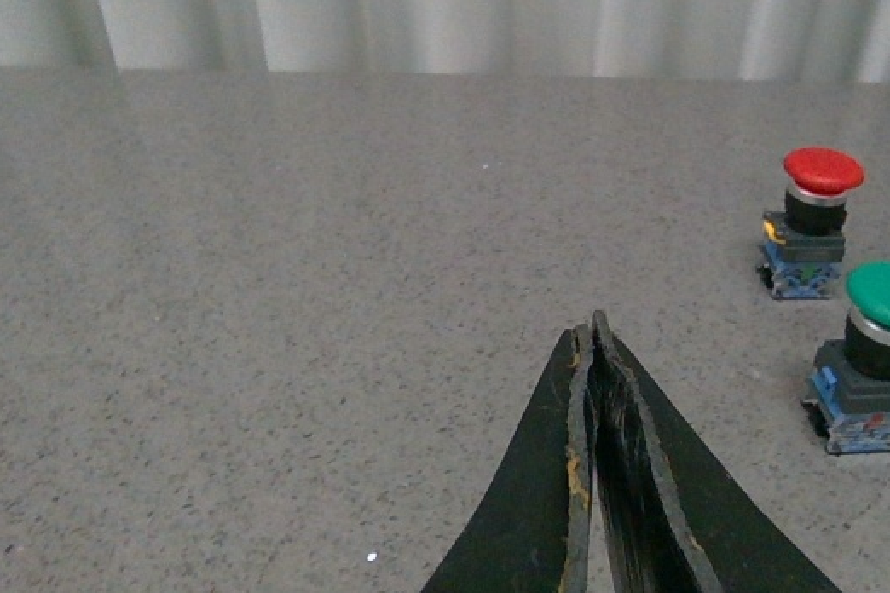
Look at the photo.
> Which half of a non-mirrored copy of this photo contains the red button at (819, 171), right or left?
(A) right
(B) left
(A) right
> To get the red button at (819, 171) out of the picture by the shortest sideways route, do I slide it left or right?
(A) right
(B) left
(A) right
